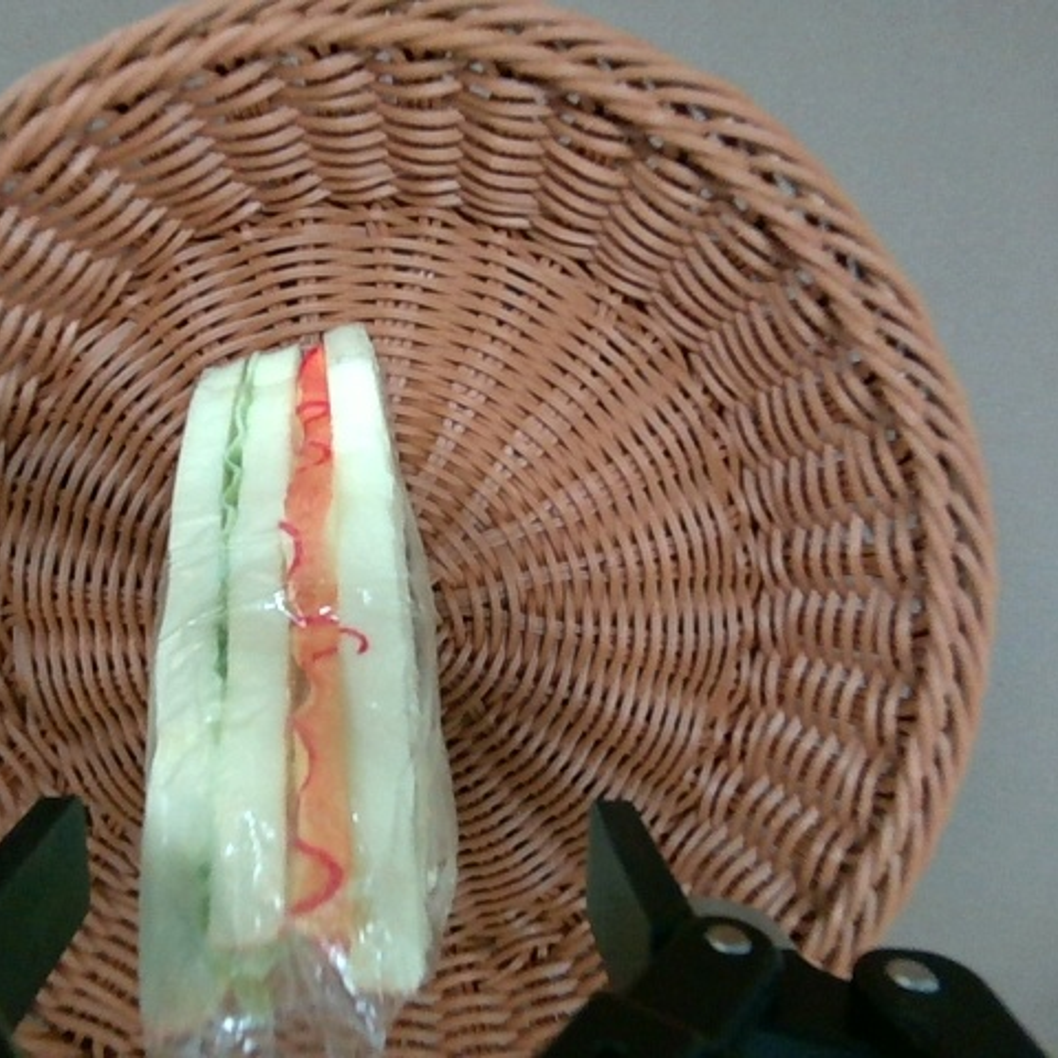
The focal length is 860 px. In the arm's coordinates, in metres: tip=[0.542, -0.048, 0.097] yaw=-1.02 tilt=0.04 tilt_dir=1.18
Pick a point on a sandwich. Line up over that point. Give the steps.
Sandwich: pixel (298, 730)
Where the gripper would land: (343, 814)
Gap right in the picture ≈ -0.006 m
Gap up in the picture ≈ 0.020 m
Picture right, in the arm's axes = (cos(yaw), sin(yaw)) = (cos(-1.02), sin(-1.02)) = (0.523, -0.852)
Picture up, in the arm's axes = (-sin(yaw), cos(yaw)) = (0.852, 0.523)
Move = gap right × picture right + gap up × picture up = -0.006 × (0.523, -0.852) + 0.020 × (0.852, 0.523) = (0.014, 0.016) m
New position = tip + move = (0.542, -0.048) + (0.014, 0.016) = (0.556, -0.032) m
Length of the move = √(0.014² + 0.016²) = 0.021 m
Lined up already (within 0.02 m)? 0.021 ≥ 0.02, so no
